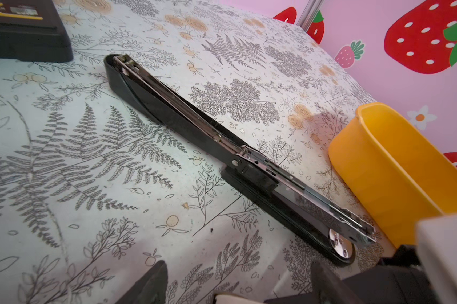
If the robot picked up the yellow tray seen at 408,185, it would carry it to the black case seen at 30,37 by moving it to the left in the frame.
Sliding the yellow tray seen at 408,185 over to the black case seen at 30,37 would move it in the image in this vertical direction: up.
